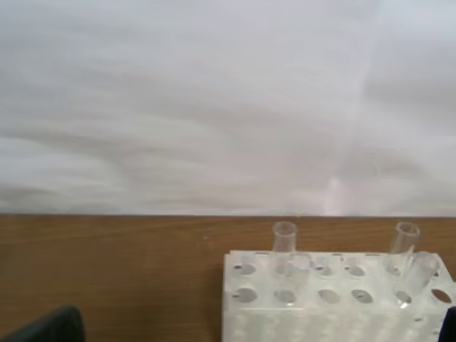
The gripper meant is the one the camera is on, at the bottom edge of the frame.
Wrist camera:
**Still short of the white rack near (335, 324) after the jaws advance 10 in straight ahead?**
No.

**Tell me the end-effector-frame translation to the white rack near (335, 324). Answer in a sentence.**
It's 2.0 in to the right, 5.5 in down and 5.5 in forward.

